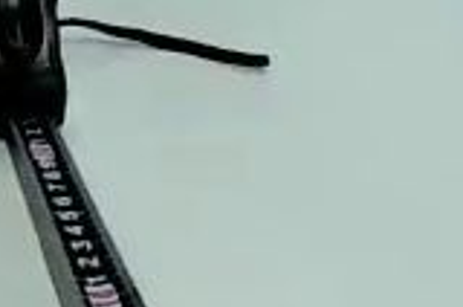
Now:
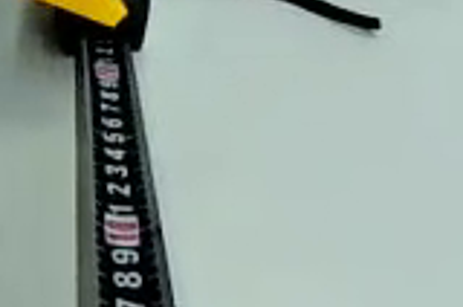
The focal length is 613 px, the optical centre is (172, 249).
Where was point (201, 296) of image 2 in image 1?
out of view
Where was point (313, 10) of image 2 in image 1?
[206, 56]
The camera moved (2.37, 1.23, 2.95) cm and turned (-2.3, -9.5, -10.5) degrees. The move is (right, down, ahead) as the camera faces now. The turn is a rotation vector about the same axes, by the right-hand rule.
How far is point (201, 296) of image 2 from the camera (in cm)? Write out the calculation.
In image 1: out of view, so can't triangulate
Depth by eye ≈ 18.6 cm
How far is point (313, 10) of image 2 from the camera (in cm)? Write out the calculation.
In image 1: (206, 56)
Lens distortion: too large to triangulate
Depth by eye ≈ 32.7 cm
